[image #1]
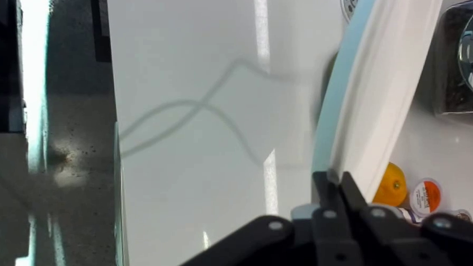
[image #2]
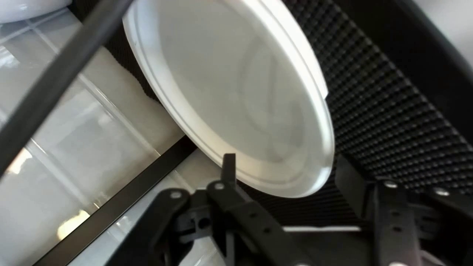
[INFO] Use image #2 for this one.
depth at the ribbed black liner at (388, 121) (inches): 5.9
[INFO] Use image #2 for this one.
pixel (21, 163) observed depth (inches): 13.2
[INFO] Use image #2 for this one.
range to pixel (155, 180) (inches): 14.3
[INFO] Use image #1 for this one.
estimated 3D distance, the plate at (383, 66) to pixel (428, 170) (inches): 15.2
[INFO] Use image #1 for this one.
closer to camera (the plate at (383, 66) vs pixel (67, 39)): plate at (383, 66)
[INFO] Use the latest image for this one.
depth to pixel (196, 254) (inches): 14.8
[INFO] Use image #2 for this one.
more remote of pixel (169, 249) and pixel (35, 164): pixel (35, 164)
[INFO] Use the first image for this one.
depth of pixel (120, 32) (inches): 17.3
